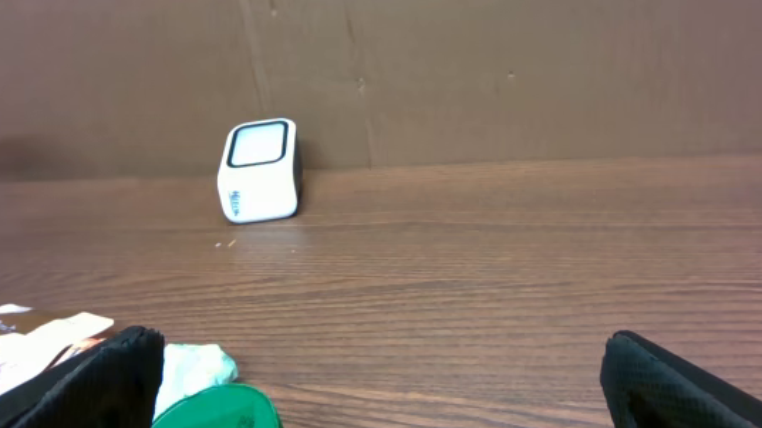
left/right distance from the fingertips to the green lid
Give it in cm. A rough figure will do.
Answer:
left: 7cm
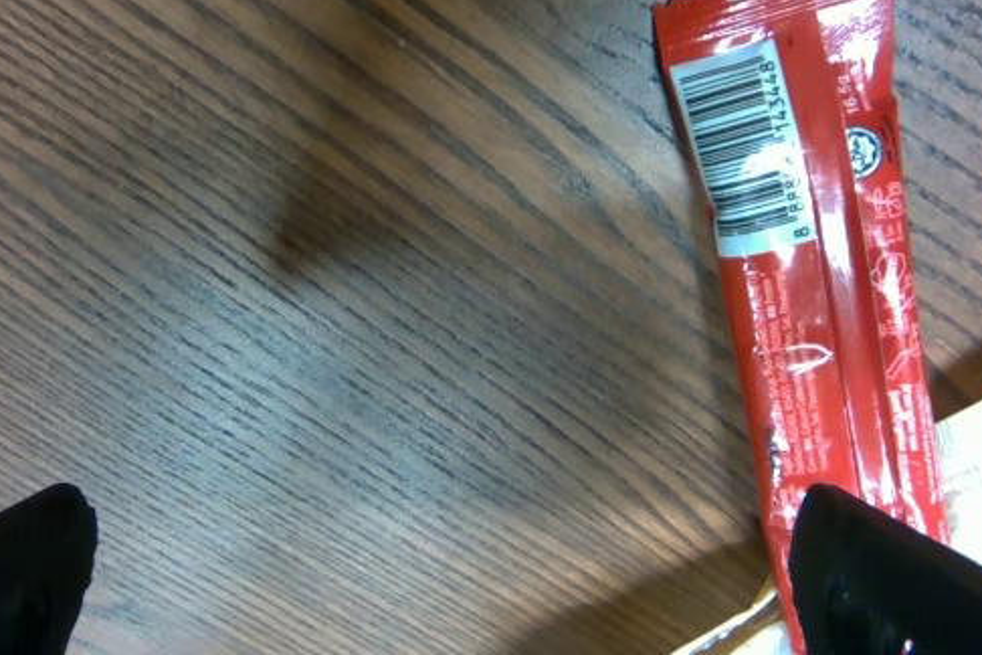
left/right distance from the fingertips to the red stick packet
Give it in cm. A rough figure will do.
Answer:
right: 6cm
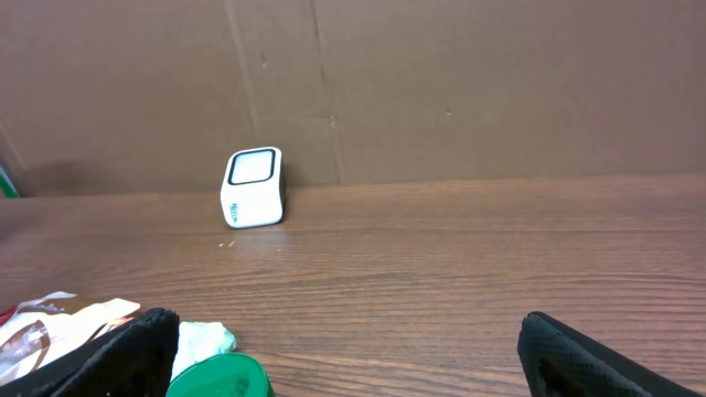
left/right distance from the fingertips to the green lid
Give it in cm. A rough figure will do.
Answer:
left: 7cm
